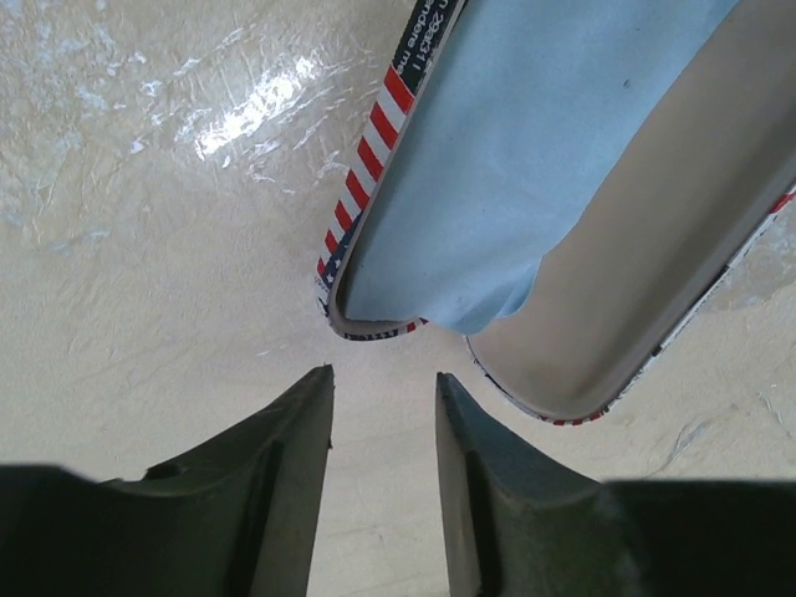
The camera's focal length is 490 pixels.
Left or right: which way must the jaws travel to line up with the light blue cloth at (x=542, y=87)?
right
How far must the end effector move forward until its tips are level with the light blue cloth at (x=542, y=87)? [centimeters]
4.3 centimetres
